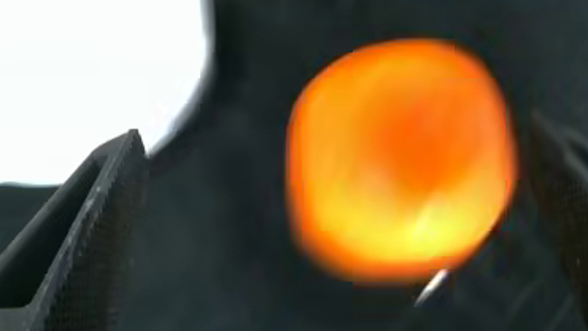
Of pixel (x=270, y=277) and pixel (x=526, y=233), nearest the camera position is pixel (x=270, y=277).
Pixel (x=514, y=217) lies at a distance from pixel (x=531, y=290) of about 3.5 cm.
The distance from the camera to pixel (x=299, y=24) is 19.4 cm.
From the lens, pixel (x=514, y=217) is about 22.9 cm away.
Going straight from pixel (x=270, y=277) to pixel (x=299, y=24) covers 9.6 cm.
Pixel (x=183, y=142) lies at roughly 18.2 cm from the camera.
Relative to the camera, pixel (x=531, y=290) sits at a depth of 23.3 cm.
